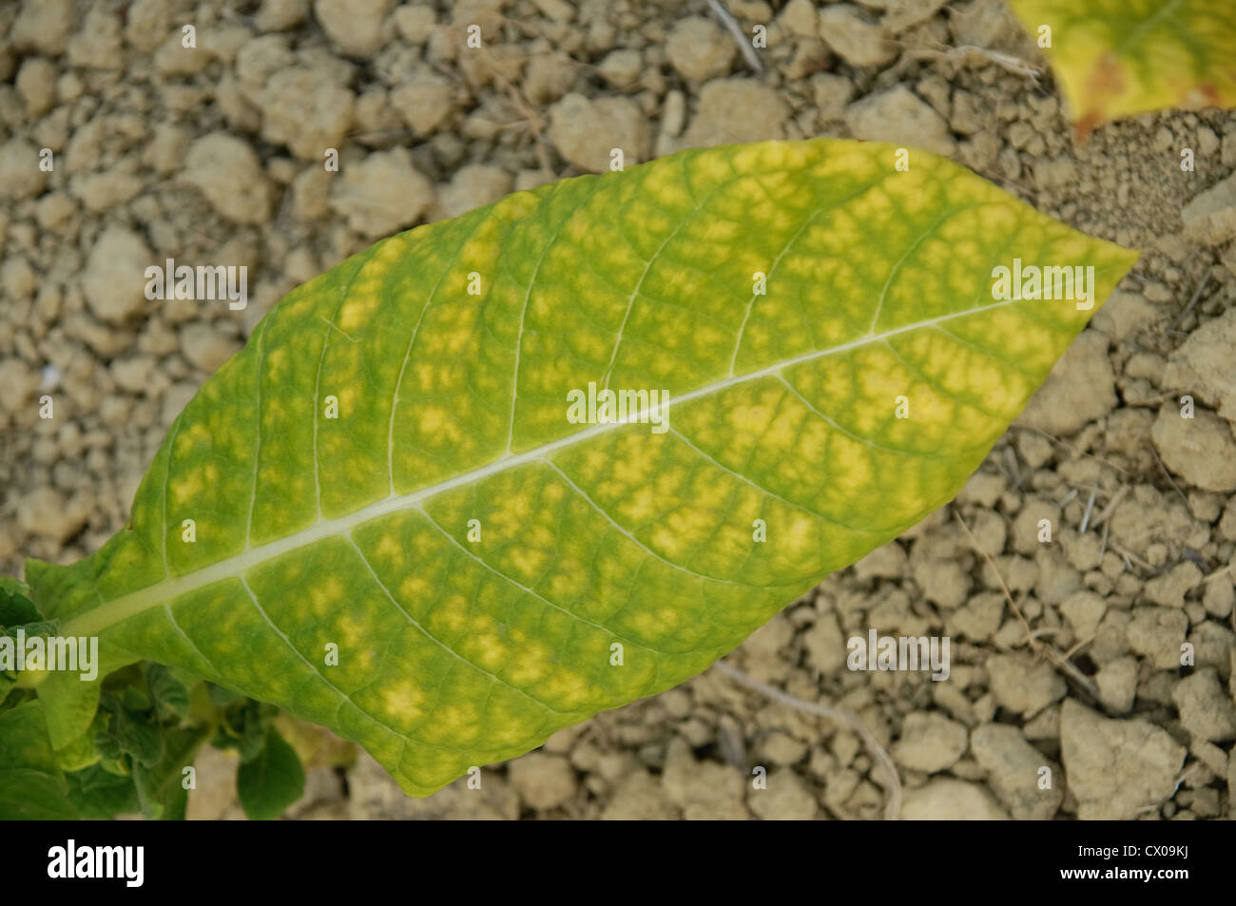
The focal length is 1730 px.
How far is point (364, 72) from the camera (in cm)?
50.4
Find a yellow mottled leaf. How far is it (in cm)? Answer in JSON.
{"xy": [561, 502], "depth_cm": 35.8}
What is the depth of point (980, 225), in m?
0.324
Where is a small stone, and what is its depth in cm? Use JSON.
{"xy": [1116, 762], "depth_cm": 44.8}
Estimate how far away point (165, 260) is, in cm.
50.6
